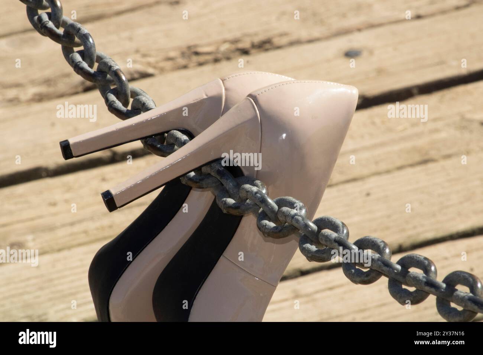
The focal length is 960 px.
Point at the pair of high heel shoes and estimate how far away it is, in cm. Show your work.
Pixel: (203, 234)
Edges: (113, 321), (311, 81)
Apparent size = √((311 − 113)² + (321 − 81)²) = 311 px
True size ≈ 21.0 cm
Depth = focal length × true size / apparent size = 960 × 21.0 / 311 = 64.8 cm
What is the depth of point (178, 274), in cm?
65.4
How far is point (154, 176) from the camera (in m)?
0.60
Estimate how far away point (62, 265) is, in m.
0.83
